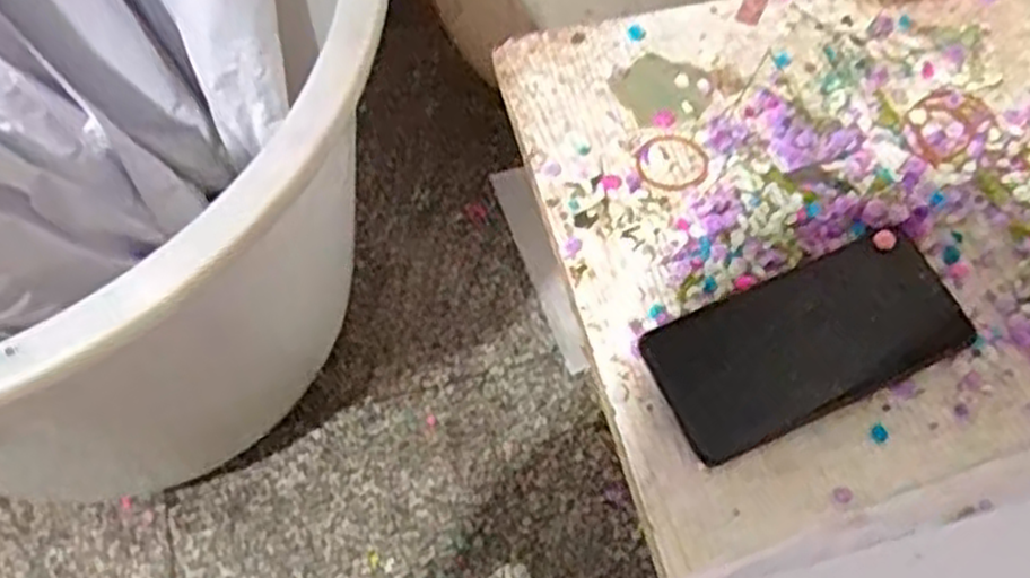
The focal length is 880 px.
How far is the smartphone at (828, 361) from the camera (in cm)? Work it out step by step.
Edges: (670, 406), (941, 280)
Actual span parallel to the image plane ≈ 15.4 cm
Span in the image = √((941 − 670)² + (406 − 280)²) = 299 px
Depth = focal length × actual span ÷ span in the image = 880 × 15.4 ÷ 299 = 45.3 cm
